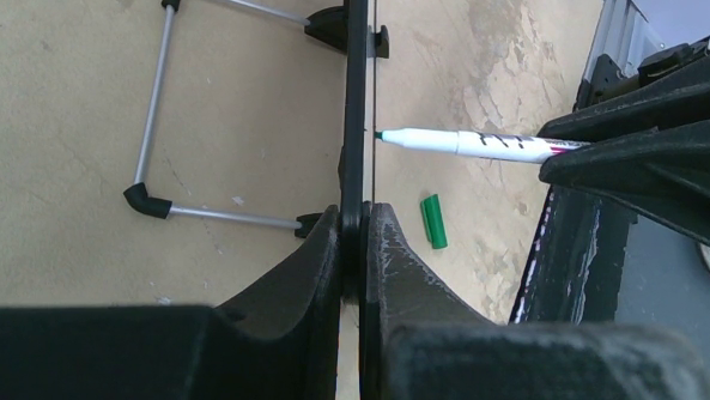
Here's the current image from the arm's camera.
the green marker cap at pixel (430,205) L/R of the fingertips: right
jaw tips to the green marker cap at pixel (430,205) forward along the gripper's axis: 14.6 cm
